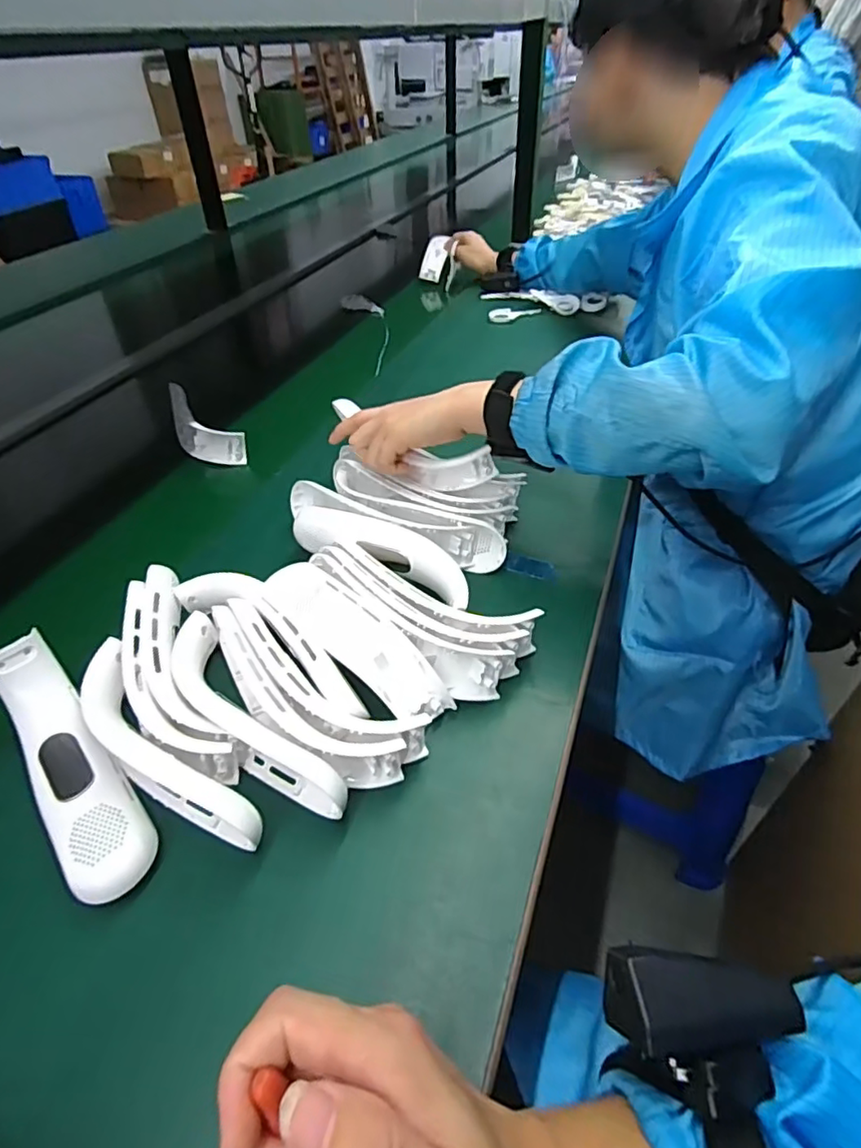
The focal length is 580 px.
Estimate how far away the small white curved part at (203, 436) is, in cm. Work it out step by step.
Edges: (170, 404), (247, 462)
True size ≈ 12.5 cm
Size in the image = √((247 − 170)² + (462 − 404)²) = 96 px
Distance = focal length × true size ÷ size in the image = 580 × 12.5 ÷ 96 = 75.5 cm
